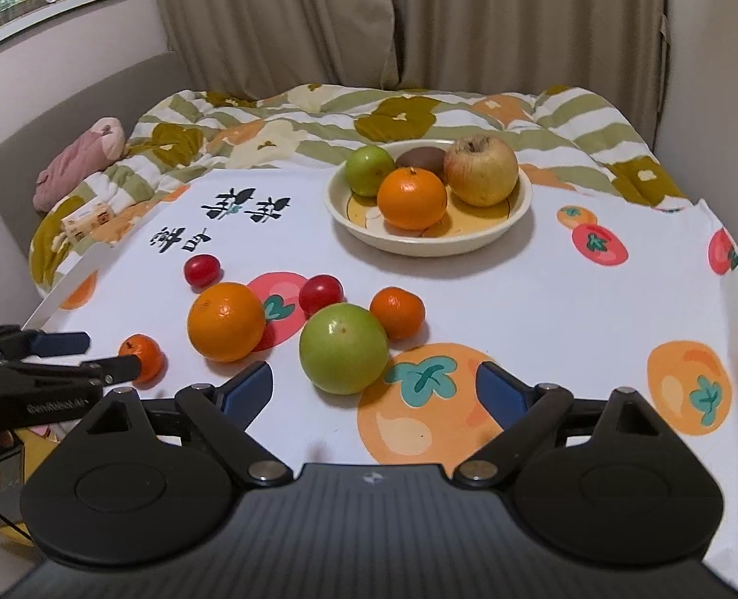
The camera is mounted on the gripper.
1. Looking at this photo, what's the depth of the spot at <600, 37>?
around 0.819 metres
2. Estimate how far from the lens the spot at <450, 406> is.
around 0.206 metres
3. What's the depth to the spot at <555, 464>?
around 0.055 metres
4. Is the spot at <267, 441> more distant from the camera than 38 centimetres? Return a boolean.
false
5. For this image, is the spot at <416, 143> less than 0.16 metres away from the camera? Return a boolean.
false
